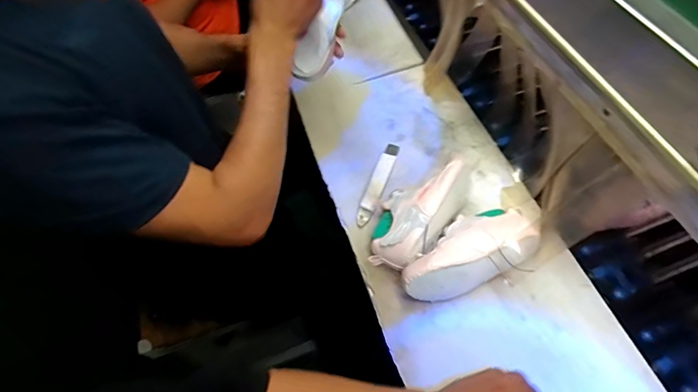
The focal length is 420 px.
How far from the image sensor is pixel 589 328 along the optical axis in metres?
0.526

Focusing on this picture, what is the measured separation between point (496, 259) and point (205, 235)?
14.51 inches

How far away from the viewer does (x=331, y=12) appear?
58.4 cm

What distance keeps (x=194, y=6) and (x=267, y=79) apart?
0.732m

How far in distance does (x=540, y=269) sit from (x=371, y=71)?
0.527 metres

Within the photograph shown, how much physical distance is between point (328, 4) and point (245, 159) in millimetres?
250

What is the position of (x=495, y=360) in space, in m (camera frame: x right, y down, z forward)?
(0.189, 0.211, 0.526)

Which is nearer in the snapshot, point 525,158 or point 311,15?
point 311,15

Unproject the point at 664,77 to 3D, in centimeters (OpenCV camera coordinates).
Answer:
(53.7, -20.3, 66.8)

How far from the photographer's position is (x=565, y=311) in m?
0.547

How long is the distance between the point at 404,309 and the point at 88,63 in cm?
47.1

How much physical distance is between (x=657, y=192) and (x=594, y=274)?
23.0 cm

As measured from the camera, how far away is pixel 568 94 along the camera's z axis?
0.501m

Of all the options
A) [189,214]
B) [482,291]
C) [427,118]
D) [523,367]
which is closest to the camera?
[189,214]

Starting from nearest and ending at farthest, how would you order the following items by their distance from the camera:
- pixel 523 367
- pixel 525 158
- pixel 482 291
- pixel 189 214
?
pixel 189 214 < pixel 523 367 < pixel 482 291 < pixel 525 158

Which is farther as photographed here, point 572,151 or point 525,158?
point 525,158

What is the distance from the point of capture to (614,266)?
0.612 meters

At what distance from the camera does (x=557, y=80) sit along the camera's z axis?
51.4cm

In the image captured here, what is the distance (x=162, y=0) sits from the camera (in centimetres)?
102.7

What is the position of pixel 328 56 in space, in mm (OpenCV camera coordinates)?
(-30, -215, 637)

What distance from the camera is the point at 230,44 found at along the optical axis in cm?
69.4

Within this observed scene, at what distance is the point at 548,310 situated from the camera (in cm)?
55.4

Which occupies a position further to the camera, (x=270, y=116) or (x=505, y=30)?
(x=505, y=30)
